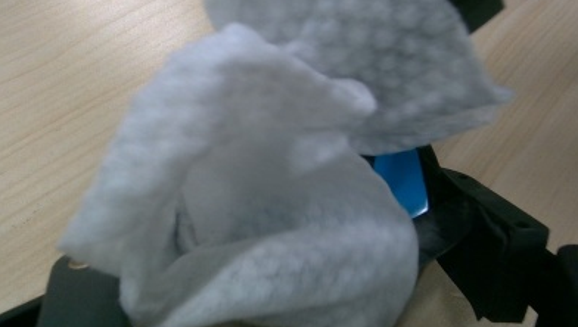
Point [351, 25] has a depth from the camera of 0.053 m.
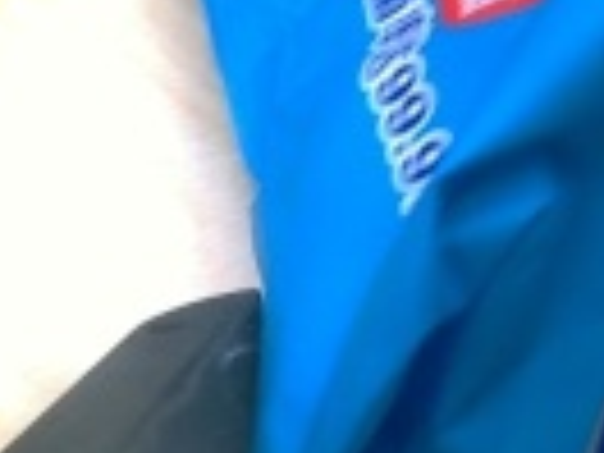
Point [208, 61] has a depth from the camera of 0.154 m.
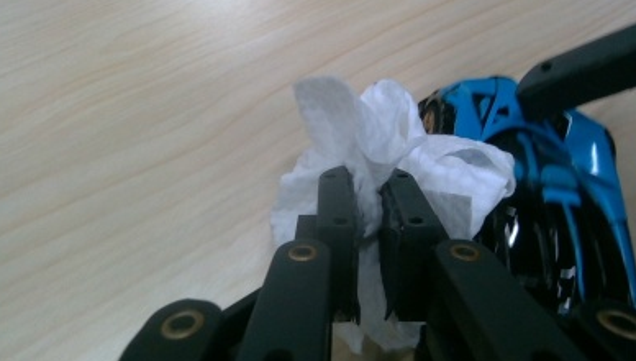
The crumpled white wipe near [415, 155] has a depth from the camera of 0.093 m.
